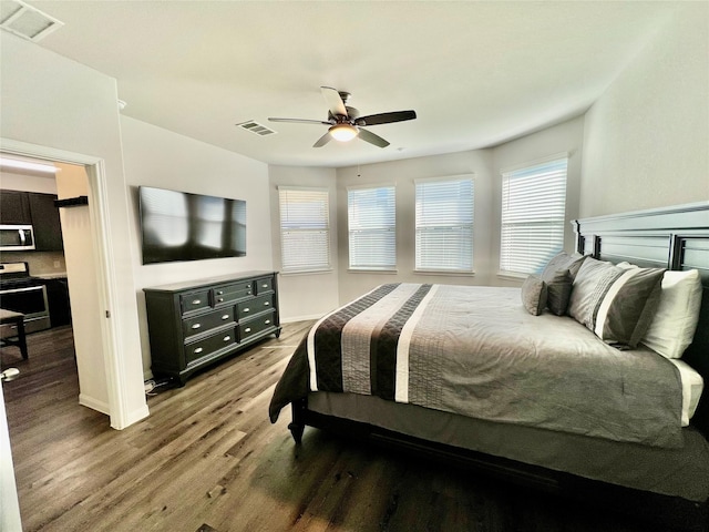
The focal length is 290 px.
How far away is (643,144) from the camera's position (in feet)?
7.00

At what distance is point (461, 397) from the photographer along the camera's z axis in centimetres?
162

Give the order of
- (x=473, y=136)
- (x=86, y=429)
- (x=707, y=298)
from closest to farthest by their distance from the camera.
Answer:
(x=707, y=298) → (x=86, y=429) → (x=473, y=136)

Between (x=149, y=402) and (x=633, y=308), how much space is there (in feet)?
12.0

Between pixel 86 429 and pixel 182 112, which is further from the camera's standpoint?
pixel 182 112

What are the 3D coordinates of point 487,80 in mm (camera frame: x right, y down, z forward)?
(1094, -1520, 2398)

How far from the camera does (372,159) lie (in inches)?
186

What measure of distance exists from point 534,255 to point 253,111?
3.70 meters

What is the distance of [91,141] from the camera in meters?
2.11

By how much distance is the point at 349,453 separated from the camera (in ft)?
6.61

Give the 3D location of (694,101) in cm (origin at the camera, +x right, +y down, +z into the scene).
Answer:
(192, -93, 166)

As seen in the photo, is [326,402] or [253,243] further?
[253,243]

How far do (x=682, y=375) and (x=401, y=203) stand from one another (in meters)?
4.01

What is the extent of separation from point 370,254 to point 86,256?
3.79 m

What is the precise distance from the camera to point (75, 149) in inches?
80.0

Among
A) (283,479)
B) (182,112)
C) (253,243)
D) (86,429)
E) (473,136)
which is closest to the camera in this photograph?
(283,479)

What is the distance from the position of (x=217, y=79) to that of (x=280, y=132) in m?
1.13

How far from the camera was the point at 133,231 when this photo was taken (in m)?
3.04

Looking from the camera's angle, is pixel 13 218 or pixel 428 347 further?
pixel 13 218

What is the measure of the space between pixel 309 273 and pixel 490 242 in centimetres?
302

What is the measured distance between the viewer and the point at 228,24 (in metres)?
1.70

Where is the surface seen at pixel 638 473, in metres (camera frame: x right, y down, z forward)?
(1.32, 0.96, 1.36)

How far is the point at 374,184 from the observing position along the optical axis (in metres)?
5.05
